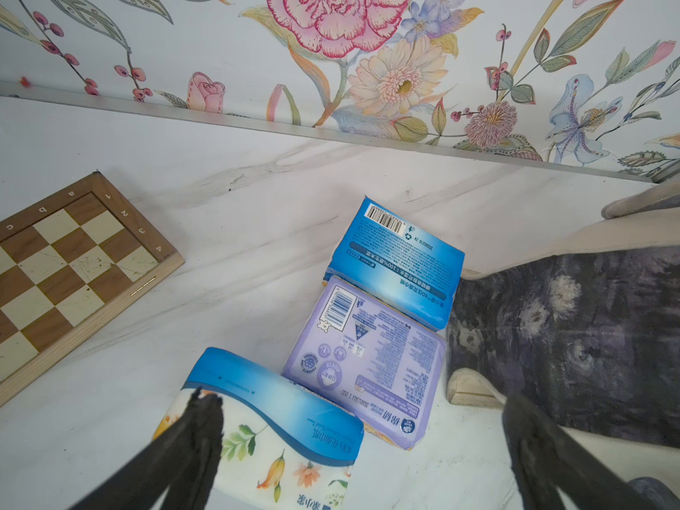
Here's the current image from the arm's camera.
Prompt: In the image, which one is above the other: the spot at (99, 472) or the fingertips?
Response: the fingertips

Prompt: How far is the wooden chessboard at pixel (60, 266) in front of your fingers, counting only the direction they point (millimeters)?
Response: approx. 158 mm

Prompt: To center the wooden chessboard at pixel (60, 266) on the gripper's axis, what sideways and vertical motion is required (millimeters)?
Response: left: 270 mm, then down: 40 mm

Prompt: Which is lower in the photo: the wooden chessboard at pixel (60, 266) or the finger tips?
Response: the finger tips

